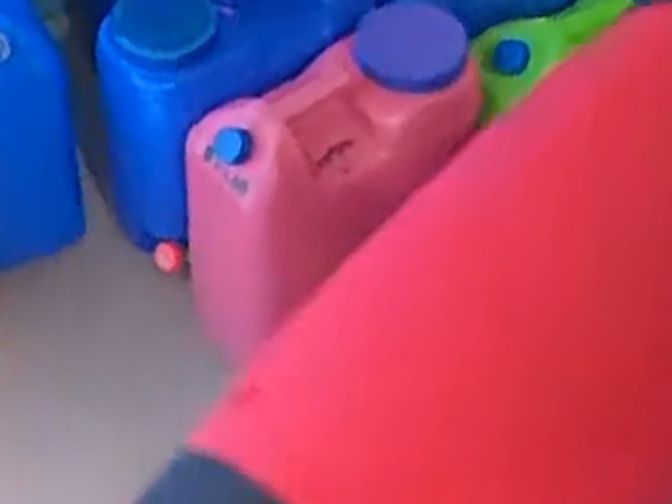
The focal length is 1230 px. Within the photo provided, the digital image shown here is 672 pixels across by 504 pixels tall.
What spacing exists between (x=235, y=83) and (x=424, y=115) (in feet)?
0.719

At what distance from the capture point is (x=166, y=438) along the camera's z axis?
1.696 m

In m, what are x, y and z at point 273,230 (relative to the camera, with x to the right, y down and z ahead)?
(-0.067, -0.023, 1.319)

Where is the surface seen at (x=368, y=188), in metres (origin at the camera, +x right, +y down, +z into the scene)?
(0.034, -0.069, 1.355)

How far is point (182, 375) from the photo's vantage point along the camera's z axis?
5.551 ft

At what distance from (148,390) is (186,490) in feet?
4.968

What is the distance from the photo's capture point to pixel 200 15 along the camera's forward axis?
1.366 meters

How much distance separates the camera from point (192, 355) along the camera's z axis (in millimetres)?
1681

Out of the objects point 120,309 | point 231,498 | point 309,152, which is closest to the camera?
point 231,498

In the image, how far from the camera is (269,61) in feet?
4.659

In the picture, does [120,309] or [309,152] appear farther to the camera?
[120,309]

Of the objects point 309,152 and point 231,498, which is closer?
point 231,498

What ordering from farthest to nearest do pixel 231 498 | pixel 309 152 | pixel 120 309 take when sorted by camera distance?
1. pixel 120 309
2. pixel 309 152
3. pixel 231 498

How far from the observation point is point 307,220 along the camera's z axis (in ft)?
4.369

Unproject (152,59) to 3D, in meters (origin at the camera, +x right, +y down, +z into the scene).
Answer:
(-0.197, -0.208, 1.310)

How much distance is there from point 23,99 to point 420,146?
1.554 ft

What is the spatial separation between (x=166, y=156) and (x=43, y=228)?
189 millimetres

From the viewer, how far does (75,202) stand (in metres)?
1.539

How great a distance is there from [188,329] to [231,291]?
0.332 metres

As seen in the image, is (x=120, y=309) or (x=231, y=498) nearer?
(x=231, y=498)

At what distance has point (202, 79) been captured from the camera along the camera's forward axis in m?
1.379

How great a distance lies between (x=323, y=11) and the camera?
1447 millimetres

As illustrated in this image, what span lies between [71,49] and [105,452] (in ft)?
1.817
